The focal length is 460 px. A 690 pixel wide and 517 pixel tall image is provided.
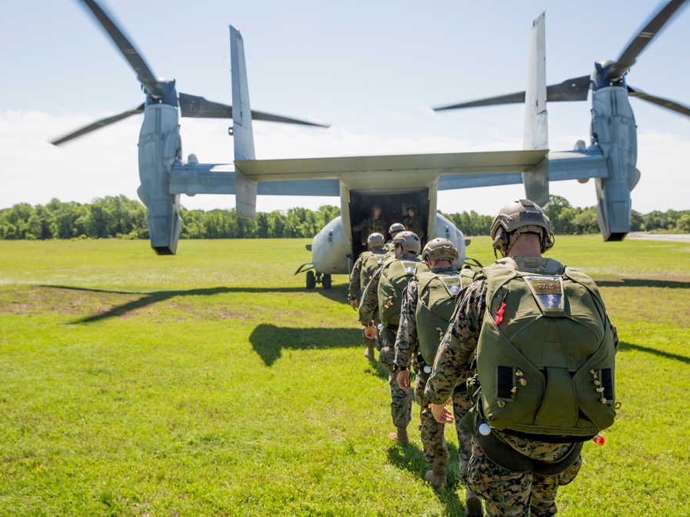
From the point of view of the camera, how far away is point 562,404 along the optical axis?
212cm

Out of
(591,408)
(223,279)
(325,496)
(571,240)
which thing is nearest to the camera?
(591,408)

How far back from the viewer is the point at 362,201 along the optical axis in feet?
37.6

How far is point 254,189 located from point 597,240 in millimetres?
55662

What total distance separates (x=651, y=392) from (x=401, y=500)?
4.29 metres

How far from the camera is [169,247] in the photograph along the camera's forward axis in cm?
1355

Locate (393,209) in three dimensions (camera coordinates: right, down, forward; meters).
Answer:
(1.21, -1.23, 11.57)

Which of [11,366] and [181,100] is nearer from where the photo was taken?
[11,366]

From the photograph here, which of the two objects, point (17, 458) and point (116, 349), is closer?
point (17, 458)

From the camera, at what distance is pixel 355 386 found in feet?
21.2

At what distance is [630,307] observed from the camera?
12358 mm

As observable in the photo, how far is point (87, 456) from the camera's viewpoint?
4617 mm

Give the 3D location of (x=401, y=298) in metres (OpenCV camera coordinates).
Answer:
(0.58, 0.41, 4.73)

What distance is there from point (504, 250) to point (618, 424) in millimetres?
3771

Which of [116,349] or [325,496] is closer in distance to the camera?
[325,496]

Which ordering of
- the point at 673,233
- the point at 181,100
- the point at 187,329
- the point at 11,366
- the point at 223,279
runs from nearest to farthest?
the point at 11,366
the point at 187,329
the point at 181,100
the point at 223,279
the point at 673,233

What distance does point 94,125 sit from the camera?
15416 millimetres

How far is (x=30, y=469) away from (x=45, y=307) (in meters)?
9.94

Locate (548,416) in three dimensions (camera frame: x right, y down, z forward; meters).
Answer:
(0.96, 0.74, 2.15)

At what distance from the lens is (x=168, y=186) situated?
13368 mm

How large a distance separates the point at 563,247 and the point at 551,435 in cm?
4254

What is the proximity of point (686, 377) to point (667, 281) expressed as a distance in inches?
496

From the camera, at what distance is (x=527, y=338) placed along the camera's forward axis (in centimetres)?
217
